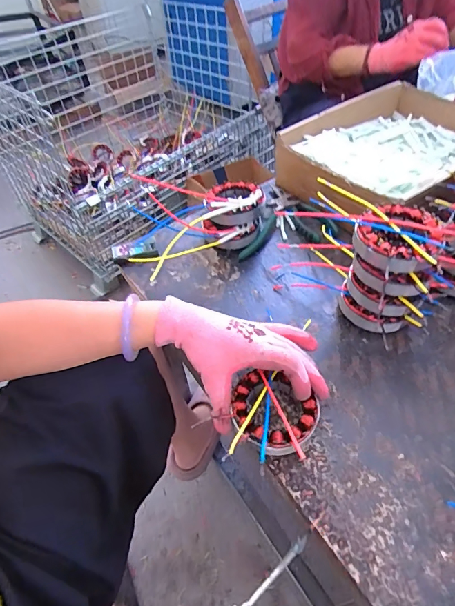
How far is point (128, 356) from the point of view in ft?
1.331

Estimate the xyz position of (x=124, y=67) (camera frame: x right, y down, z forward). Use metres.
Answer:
(-0.422, -0.967, 1.605)

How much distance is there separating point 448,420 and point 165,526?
2.243 feet

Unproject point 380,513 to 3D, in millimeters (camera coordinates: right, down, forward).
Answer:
(136, 188, 343)

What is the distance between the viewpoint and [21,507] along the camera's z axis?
38.7cm

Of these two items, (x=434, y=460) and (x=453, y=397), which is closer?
(x=434, y=460)

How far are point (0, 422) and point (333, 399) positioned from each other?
0.352m

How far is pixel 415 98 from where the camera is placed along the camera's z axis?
0.720 meters

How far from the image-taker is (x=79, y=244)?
4.074 ft

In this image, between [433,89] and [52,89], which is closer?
[433,89]

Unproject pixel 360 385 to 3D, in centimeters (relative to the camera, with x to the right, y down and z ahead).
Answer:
(14.7, 9.2, 42.9)

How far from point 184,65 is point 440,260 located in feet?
4.735

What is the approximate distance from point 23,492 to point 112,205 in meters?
0.863

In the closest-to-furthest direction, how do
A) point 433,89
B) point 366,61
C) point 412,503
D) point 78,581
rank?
point 412,503 → point 78,581 → point 433,89 → point 366,61

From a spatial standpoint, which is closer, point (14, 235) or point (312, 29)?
point (312, 29)

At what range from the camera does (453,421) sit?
1.308ft

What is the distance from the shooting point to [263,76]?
47.20 inches

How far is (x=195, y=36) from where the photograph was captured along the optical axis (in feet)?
4.510

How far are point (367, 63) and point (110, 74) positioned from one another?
115.2 centimetres

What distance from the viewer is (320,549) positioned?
31.01 inches

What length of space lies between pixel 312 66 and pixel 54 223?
36.81 inches

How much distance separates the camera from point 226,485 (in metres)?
0.876

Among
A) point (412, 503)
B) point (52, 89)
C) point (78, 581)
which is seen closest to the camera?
point (412, 503)
